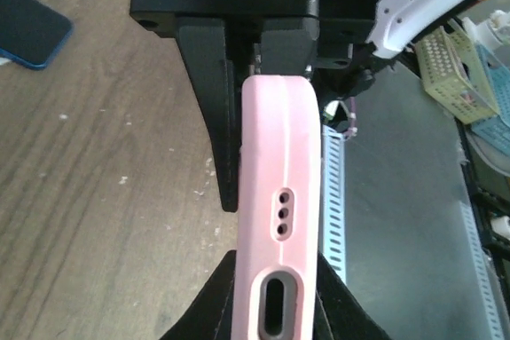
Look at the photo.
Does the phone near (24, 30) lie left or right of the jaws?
left

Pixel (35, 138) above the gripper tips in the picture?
yes

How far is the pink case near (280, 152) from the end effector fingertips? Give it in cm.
4.7 cm

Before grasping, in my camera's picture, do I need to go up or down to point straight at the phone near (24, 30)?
up

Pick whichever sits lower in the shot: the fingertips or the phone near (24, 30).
the fingertips

